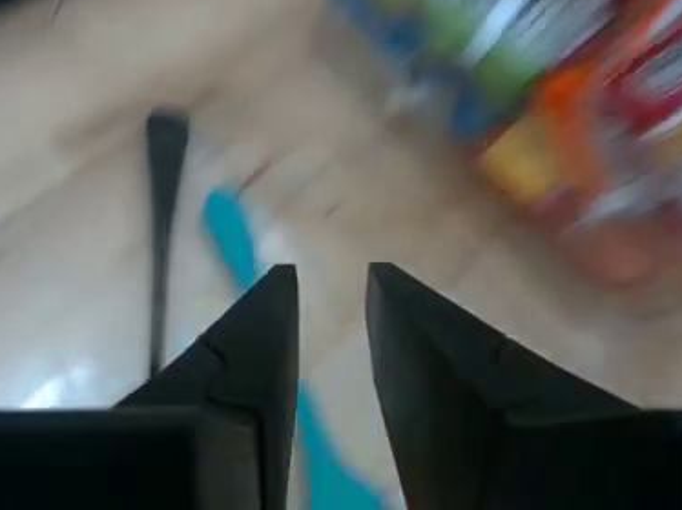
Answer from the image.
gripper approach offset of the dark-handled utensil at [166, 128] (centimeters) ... 17.4
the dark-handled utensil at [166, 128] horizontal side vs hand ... left
